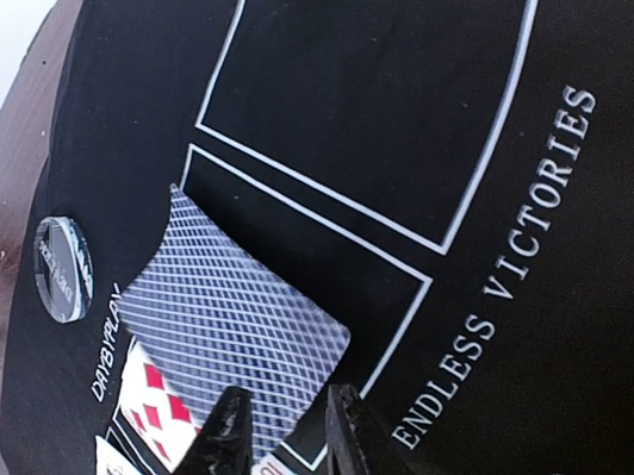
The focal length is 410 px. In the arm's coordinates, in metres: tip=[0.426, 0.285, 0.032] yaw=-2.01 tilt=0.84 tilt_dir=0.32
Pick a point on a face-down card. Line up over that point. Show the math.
Face-down card: pixel (235, 339)
Going straight down, the gripper lands at: (288, 403)
Error right in the picture ≈ -0.022 m
Error up in the picture ≈ 0.014 m
Picture right, in the arm's axes = (cos(yaw), sin(yaw)) = (cos(-2.01), sin(-2.01)) = (-0.425, -0.905)
Picture up, in the arm's axes = (-sin(yaw), cos(yaw)) = (0.905, -0.425)
Move = error right × picture right + error up × picture up = -0.022 × (-0.425, -0.905) + 0.014 × (0.905, -0.425) = (0.022, 0.014) m
New position = tip + move = (0.426, 0.285) + (0.022, 0.014) = (0.448, 0.299) m
Length of the move = √(0.022² + 0.014²) = 0.026 m
Lined up before the move (within 0.02 m)? 0.026 ≥ 0.02, so no
